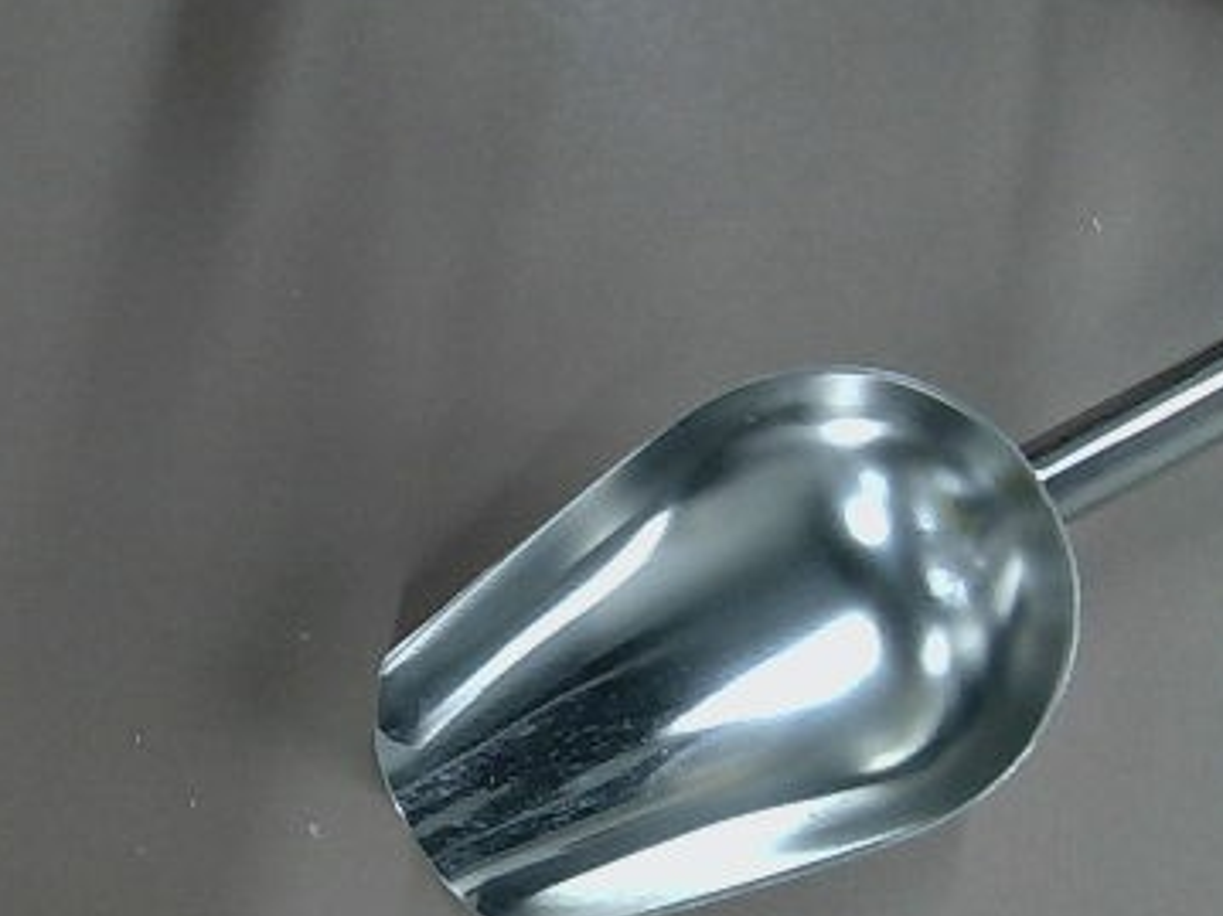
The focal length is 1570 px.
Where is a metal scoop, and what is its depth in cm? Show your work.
Location: (785, 641)
Endpoints: (885, 371), (1016, 765)
Size in the image = sqrt((1016 - 885)**2 + (765 - 371)**2) = 415 px
True size ~ 8.4 cm
Depth = focal length * true size / size in the image = 1570 * 8.4 / 415 = 31.8 cm
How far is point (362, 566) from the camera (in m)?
0.356
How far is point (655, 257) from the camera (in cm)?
36.0
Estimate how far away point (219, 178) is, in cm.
35.9
